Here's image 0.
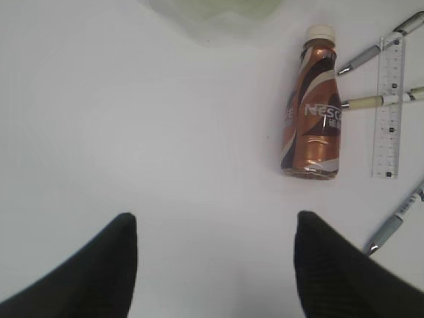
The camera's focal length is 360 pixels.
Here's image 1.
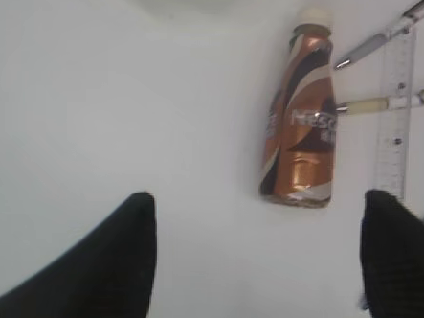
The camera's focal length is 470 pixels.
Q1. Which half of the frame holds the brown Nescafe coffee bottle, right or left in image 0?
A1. right

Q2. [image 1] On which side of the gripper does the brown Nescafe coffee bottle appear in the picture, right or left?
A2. right

